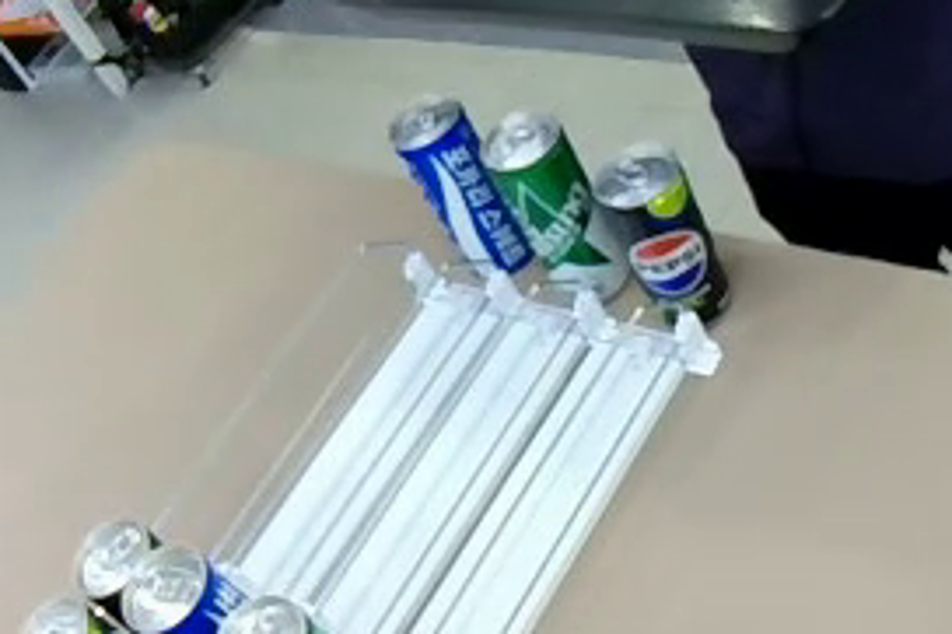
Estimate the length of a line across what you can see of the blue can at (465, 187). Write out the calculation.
Actual size ≈ 13.4 cm
Endpoints: (413, 103), (516, 269)
Size in the image = sqrt((516 - 413)^2 + (269 - 103)^2) = 195 px
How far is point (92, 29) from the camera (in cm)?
306.5
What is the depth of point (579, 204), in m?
0.773
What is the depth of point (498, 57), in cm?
267.7
